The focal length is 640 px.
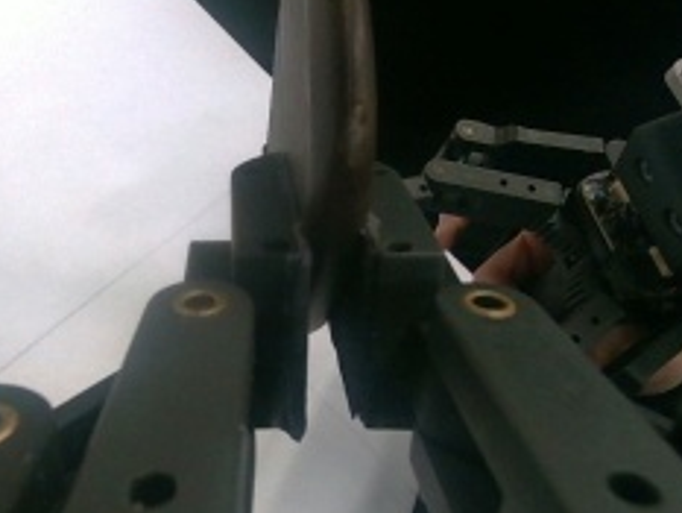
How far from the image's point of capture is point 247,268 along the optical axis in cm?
8.7

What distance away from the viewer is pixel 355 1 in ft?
0.273

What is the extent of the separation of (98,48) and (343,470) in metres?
0.303

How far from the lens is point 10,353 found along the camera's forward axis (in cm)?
24.4

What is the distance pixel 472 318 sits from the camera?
80 mm

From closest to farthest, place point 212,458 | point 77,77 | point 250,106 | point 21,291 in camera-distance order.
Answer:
1. point 212,458
2. point 21,291
3. point 77,77
4. point 250,106

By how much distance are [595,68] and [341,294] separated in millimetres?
825

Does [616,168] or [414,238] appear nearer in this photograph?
[414,238]

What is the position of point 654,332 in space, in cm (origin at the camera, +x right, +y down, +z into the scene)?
(10.3, 2.6, 22.4)

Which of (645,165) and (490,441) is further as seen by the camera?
(645,165)

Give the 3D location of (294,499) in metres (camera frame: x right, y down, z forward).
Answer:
(-0.023, 0.116, 0.300)

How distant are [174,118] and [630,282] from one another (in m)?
0.297

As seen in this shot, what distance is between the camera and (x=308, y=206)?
0.094 m

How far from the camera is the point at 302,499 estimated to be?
30.4cm

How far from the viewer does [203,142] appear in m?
0.421

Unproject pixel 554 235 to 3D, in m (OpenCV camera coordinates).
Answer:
(0.079, -0.007, 0.248)

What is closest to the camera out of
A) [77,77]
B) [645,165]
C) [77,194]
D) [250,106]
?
[645,165]

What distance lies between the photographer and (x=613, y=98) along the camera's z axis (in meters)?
0.846

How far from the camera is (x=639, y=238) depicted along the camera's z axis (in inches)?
9.10

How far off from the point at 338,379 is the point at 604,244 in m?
0.187

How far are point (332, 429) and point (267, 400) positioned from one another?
26.5 cm

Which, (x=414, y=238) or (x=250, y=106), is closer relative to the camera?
(x=414, y=238)
